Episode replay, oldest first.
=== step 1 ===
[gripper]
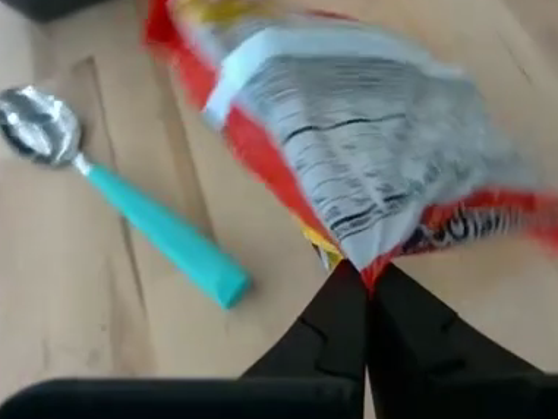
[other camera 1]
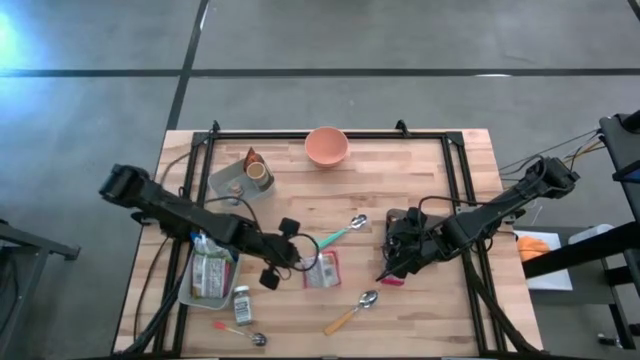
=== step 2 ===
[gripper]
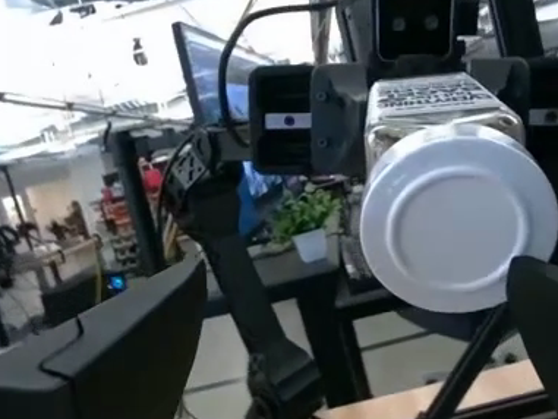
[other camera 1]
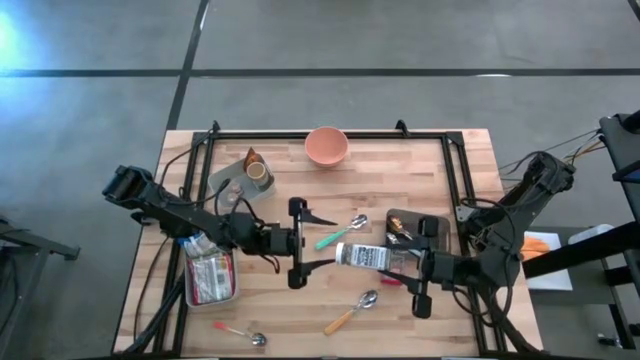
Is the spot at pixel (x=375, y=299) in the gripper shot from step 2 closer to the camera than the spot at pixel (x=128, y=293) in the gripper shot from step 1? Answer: Nope.
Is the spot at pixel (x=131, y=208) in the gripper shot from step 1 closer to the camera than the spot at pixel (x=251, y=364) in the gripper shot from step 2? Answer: Yep.
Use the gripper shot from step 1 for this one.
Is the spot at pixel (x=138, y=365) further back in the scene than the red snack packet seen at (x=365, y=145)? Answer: Yep.
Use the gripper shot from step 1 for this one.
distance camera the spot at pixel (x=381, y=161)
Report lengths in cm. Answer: 10.3 centimeters.
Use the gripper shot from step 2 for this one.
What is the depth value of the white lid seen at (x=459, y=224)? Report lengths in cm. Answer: 10.1 centimeters.
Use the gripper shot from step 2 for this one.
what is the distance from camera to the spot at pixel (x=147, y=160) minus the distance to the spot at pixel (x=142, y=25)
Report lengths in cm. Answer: -330.2 centimeters.
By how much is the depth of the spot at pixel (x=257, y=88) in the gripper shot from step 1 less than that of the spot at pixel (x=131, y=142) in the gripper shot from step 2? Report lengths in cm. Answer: 97.9 centimeters.
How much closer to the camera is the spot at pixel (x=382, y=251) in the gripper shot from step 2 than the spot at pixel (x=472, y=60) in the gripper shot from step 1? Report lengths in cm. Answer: 11.3 centimeters.
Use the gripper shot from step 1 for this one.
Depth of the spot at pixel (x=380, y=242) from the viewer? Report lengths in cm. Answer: 9.7 centimeters.
